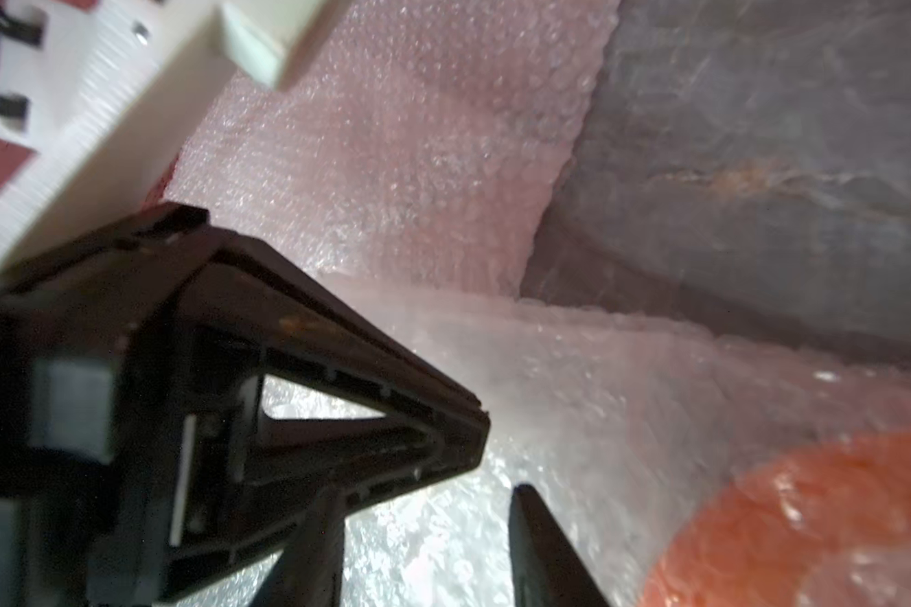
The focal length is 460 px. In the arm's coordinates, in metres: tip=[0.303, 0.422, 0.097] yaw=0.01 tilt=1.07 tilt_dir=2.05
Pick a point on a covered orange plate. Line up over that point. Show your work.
Covered orange plate: at (872, 527)
Spot straight below the gripper: (575, 507)
Offset right in the image ≈ 0.071 m
Offset up in the image ≈ -0.002 m
Image right, in the arm's axes = (cos(yaw), sin(yaw)) = (cos(0.01), sin(0.01)) = (1.000, 0.010)
Image up, in the arm's axes = (-sin(yaw), cos(yaw)) = (-0.010, 1.000)
Move = offset right * image right + offset up * image up = 0.071 * (1.000, 0.010) + (-0.002) * (-0.010, 1.000) = (0.071, -0.001) m
Goal = tip + move = (0.303, 0.422) + (0.071, -0.001) = (0.374, 0.421) m
Distance to move = sqrt(0.071^2 + (-0.001)^2) = 0.071 m
Lined up to begin with (within 0.02 m)? 0.071 >= 0.02, so no
